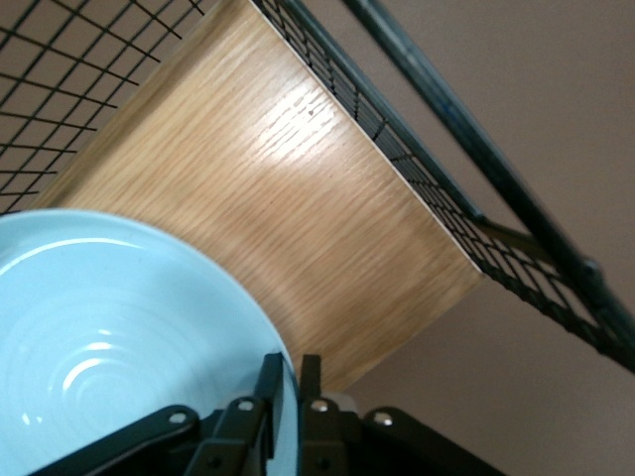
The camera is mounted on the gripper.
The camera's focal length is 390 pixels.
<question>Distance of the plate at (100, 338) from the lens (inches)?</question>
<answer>It's about 6.4 inches away.</answer>
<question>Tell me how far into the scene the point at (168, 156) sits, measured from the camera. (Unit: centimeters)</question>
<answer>Maybe 15.7 centimeters.</answer>
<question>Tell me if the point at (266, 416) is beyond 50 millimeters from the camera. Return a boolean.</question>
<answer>true</answer>
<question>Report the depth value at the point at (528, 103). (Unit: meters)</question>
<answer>0.293 meters from the camera.</answer>
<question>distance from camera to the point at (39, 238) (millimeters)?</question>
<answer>Close to 153 millimeters.</answer>
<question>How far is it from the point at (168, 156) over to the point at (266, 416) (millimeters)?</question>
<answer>Around 107 millimeters, point to point.</answer>
